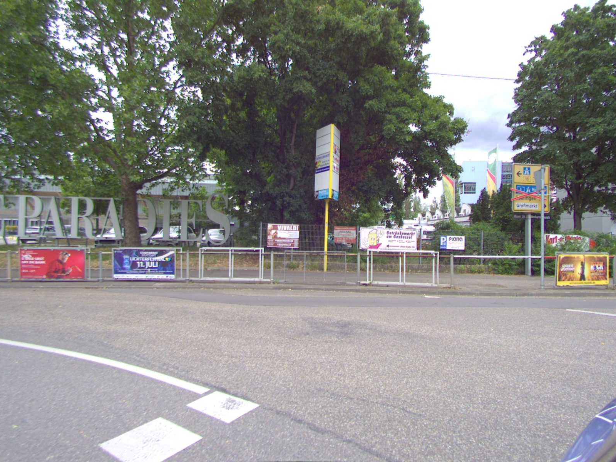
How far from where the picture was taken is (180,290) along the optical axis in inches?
411

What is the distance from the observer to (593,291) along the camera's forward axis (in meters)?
10.5

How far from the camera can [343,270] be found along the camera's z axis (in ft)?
46.7

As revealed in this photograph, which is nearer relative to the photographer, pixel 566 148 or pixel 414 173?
pixel 566 148

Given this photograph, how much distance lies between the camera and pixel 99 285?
10909 mm

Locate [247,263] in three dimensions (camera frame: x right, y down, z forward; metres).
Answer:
(-2.30, 1.20, 14.45)

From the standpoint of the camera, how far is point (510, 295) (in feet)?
32.1

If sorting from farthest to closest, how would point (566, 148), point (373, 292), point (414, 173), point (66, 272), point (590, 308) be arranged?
point (414, 173) > point (566, 148) > point (66, 272) > point (373, 292) > point (590, 308)

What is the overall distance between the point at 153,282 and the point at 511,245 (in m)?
13.0

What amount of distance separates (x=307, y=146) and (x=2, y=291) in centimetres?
1052

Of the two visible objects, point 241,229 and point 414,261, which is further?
point 241,229

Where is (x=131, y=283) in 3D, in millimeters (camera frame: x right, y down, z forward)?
(-5174, 1485, 11139)

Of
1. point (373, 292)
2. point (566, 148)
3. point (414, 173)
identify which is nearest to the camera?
point (373, 292)

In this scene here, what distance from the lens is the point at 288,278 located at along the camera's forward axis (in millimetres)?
12144

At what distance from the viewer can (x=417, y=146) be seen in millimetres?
15782

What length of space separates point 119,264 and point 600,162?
19.4 meters

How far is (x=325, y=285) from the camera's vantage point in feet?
35.7

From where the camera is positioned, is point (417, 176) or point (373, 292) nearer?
point (373, 292)

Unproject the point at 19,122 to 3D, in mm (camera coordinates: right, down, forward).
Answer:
(-10071, -3643, 13087)

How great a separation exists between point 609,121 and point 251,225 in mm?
15358

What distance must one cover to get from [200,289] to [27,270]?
17.3 feet

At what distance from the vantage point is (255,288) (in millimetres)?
10854

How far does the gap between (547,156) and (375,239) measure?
8872mm
